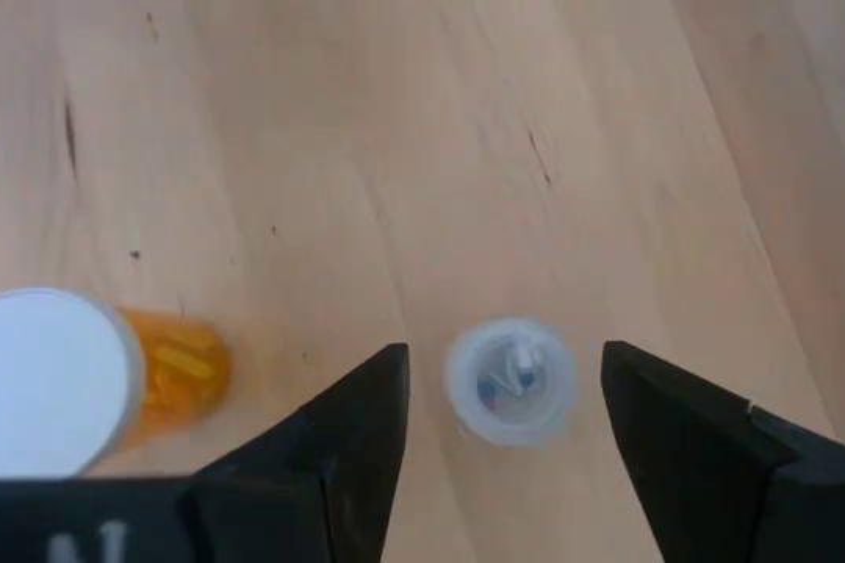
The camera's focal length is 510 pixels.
Q: quick check: the white cap near 52,349 left or right of the tool tip
A: left
Q: Distance of the white cap near 52,349 from the lens in cm?
A: roughly 11.1 centimeters
Q: Up or down from the gripper's aim in the wrist cam: how far to the white cap near 52,349 in cm?
A: up: 0.3 centimeters
